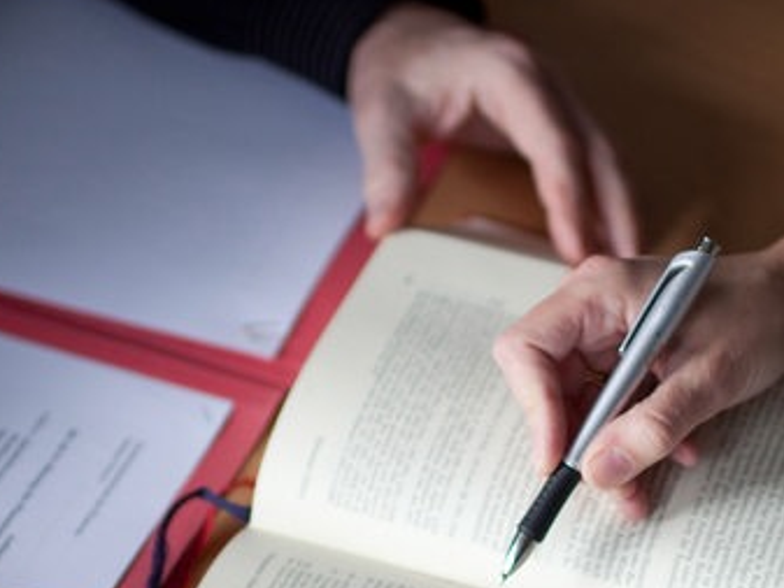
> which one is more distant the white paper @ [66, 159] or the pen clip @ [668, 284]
white paper
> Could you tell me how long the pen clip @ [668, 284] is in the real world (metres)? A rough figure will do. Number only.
0.05
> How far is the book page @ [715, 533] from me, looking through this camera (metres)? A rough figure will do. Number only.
0.69
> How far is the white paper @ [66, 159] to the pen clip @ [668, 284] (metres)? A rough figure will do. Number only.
0.29
